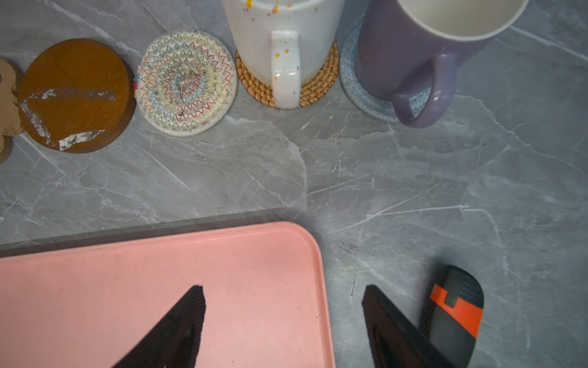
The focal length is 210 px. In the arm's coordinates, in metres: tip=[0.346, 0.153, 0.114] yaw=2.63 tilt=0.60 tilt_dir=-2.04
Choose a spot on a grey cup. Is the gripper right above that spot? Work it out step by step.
Grey cup: pixel (419, 37)
Where the gripper would land: (288, 250)
Error right in the image ≈ 0.083 m
Error up in the image ≈ 0.132 m
Image right, in the arm's axes = (cos(yaw), sin(yaw)) = (cos(2.63), sin(2.63)) = (-0.872, 0.490)
Image up, in the arm's axes = (-sin(yaw), cos(yaw)) = (-0.490, -0.872)
Move = error right × image right + error up × image up = 0.083 × (-0.872, 0.490) + 0.132 × (-0.490, -0.872) = (-0.137, -0.074) m
New position = tip + move = (0.346, 0.153) + (-0.137, -0.074) = (0.209, 0.079) m
Distance to move = √((-0.137)² + (-0.074)²) = 0.156 m
Lined up (within 0.02 m)? 0.156 ≥ 0.02, so no
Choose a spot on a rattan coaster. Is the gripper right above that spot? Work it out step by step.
Rattan coaster: pixel (315, 88)
Where the gripper would land: (288, 250)
Error right in the image ≈ 0.029 m
Error up in the image ≈ 0.147 m
Image right, in the arm's axes = (cos(yaw), sin(yaw)) = (cos(2.63), sin(2.63)) = (-0.872, 0.490)
Image up, in the arm's axes = (-sin(yaw), cos(yaw)) = (-0.490, -0.872)
Move = error right × image right + error up × image up = 0.029 × (-0.872, 0.490) + 0.147 × (-0.490, -0.872) = (-0.097, -0.114) m
New position = tip + move = (0.346, 0.153) + (-0.097, -0.114) = (0.249, 0.039) m
Distance to move = √((-0.097)² + (-0.114)²) = 0.150 m
Lined up (within 0.02 m)? 0.150 ≥ 0.02, so no
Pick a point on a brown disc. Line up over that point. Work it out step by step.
Brown disc: pixel (76, 100)
Where the gripper would land: (288, 250)
Error right in the image ≈ -0.206 m
Error up in the image ≈ 0.136 m
Image right, in the arm's axes = (cos(yaw), sin(yaw)) = (cos(2.63), sin(2.63)) = (-0.872, 0.490)
Image up, in the arm's axes = (-sin(yaw), cos(yaw)) = (-0.490, -0.872)
Move = error right × image right + error up × image up = -0.206 × (-0.872, 0.490) + 0.136 × (-0.490, -0.872) = (0.113, -0.220) m
New position = tip + move = (0.346, 0.153) + (0.113, -0.220) = (0.459, -0.067) m
Distance to move = √(0.113² + (-0.220)²) = 0.247 m
Lined up before moving (within 0.02 m)? 0.247 ≥ 0.02, so no
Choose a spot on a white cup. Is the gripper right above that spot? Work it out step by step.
White cup: pixel (282, 31)
Where the gripper would land: (288, 250)
Error right in the image ≈ -0.001 m
Error up in the image ≈ 0.135 m
Image right, in the arm's axes = (cos(yaw), sin(yaw)) = (cos(2.63), sin(2.63)) = (-0.872, 0.490)
Image up, in the arm's axes = (-sin(yaw), cos(yaw)) = (-0.490, -0.872)
Move = error right × image right + error up × image up = -0.001 × (-0.872, 0.490) + 0.135 × (-0.490, -0.872) = (-0.065, -0.118) m
New position = tip + move = (0.346, 0.153) + (-0.065, -0.118) = (0.281, 0.035) m
Distance to move = √((-0.065)² + (-0.118)²) = 0.135 m
Lined up (within 0.02 m)? 0.135 ≥ 0.02, so no
